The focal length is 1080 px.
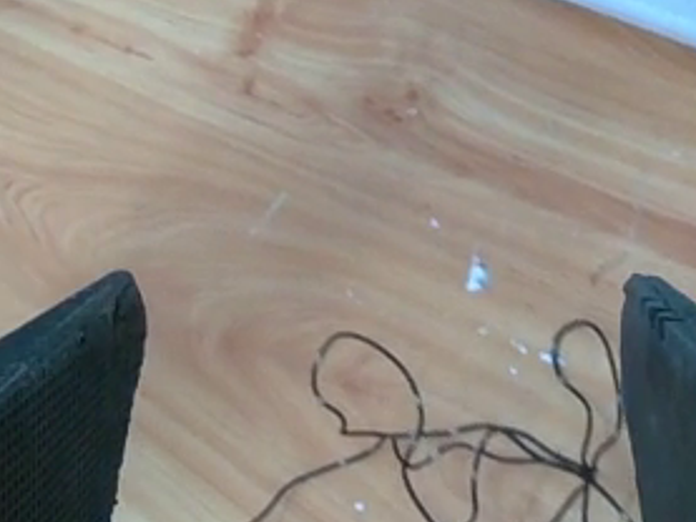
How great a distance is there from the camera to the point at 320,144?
431 mm

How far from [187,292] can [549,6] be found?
7.09 inches

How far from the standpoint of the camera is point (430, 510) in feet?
1.147

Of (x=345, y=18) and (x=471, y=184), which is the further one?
(x=345, y=18)

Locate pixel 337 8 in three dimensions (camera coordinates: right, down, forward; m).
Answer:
(-0.004, -0.109, 0.458)

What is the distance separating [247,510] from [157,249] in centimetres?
11.9

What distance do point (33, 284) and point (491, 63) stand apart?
0.693ft

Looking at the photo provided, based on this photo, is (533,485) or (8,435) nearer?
(8,435)

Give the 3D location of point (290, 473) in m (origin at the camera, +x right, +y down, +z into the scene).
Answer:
(-0.019, 0.071, 0.377)

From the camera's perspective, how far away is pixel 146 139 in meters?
0.472

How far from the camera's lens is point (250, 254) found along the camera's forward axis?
0.423m

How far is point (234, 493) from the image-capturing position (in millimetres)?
383

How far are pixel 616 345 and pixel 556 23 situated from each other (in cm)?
13.3

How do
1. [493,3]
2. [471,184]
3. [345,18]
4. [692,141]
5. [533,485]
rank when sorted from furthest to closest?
[345,18]
[493,3]
[471,184]
[692,141]
[533,485]

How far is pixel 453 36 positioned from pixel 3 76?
0.770 ft

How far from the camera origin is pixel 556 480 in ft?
1.102

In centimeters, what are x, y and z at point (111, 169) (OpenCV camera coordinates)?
(-10.1, -4.0, 47.4)

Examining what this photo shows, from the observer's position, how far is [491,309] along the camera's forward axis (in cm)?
36.9

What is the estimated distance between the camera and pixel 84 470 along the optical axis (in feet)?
0.410

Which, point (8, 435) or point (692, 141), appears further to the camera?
point (692, 141)

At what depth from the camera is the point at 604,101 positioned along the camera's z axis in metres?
0.384

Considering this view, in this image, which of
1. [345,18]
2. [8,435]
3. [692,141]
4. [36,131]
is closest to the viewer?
[8,435]

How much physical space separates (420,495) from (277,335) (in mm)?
84
